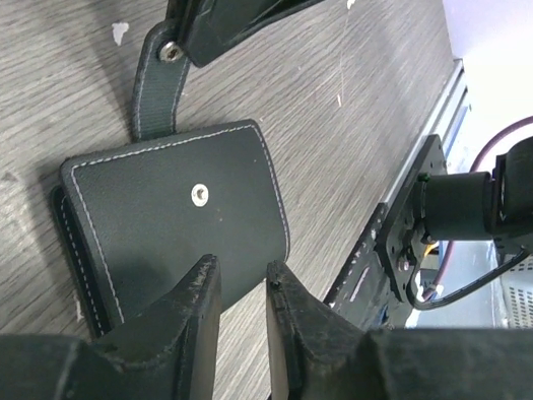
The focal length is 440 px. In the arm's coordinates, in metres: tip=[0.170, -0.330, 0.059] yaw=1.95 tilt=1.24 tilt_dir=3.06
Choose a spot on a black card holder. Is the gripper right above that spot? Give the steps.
Black card holder: at (167, 200)
Going straight down, the gripper lands at: (153, 267)
Offset right in the image: about -0.010 m, ignoring height (the point only appears right of the landing spot because of the viewpoint)
Offset up in the image: about 0.024 m
Image right, in the arm's axes = (cos(yaw), sin(yaw)) = (cos(1.95), sin(1.95)) = (-0.370, 0.929)
Image up, in the arm's axes = (-sin(yaw), cos(yaw)) = (-0.929, -0.370)
Move = offset right * image right + offset up * image up = -0.010 * (-0.370, 0.929) + 0.024 * (-0.929, -0.370) = (-0.019, -0.018) m
New position = tip + move = (0.170, -0.330) + (-0.019, -0.018) = (0.151, -0.348) m
Distance to move = sqrt((-0.019)^2 + (-0.018)^2) = 0.026 m
Lined up (within 0.02 m)? 0.026 >= 0.02, so no
